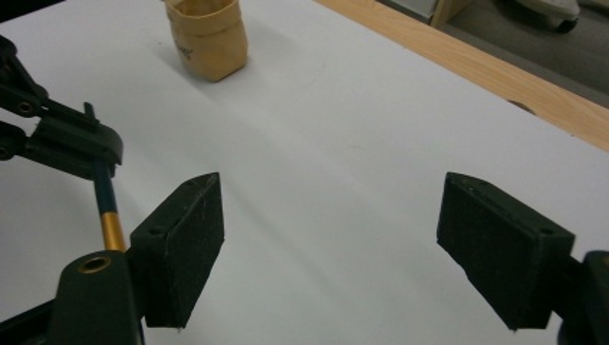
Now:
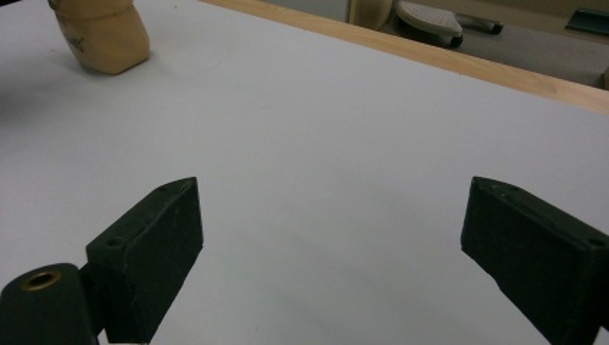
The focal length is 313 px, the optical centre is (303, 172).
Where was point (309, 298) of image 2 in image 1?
out of view
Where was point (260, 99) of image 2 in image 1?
[350, 135]
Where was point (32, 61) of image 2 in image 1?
[142, 54]
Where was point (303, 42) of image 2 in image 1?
[400, 64]
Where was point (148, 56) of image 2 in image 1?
[245, 63]
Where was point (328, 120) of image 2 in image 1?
[415, 173]
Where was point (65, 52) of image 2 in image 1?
[169, 48]
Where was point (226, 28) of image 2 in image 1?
[321, 33]
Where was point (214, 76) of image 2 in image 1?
[306, 98]
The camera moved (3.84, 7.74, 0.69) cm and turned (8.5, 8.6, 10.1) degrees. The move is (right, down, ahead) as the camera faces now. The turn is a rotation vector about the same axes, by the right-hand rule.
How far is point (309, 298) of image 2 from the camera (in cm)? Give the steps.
Same point in image 1: out of view, so can't triangulate
Estimated depth: about 17.8 cm
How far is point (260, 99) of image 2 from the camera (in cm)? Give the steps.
Same point in image 1: (350, 135)
Lens distortion: small
Without the rotation = (350, 135) rotated by (-8.5, -8.6, -10.1) degrees = (300, 178)
Parallax in y = 178 - 99 = 79 px
Pixels from centre = 178 - 172 = 6 px
Depth = (focal length * move down - pixels from centre * move ahead) / parallax = (313 * 7.74 - 6 * 0.69) / 79 = (2422.62 - 4.14) / 79 = 2418.48 / 79 = 30.6 cm
